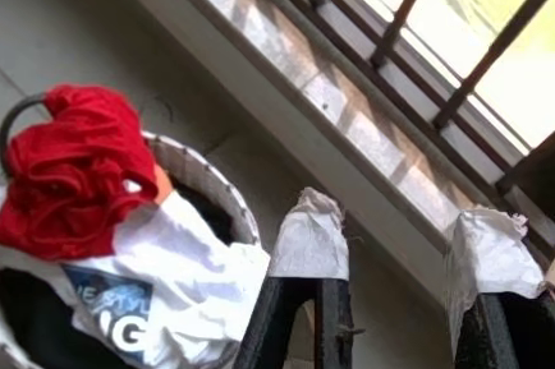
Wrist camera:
If the photo were rotated a quarter turn counterclockwise, would the red garment at column 77, row 156 end up nearer the bottom or top? Return JSON.

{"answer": "bottom"}

Where should a text box go to avoid covering the red garment at column 77, row 156, right or left? Return JSON.

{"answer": "right"}

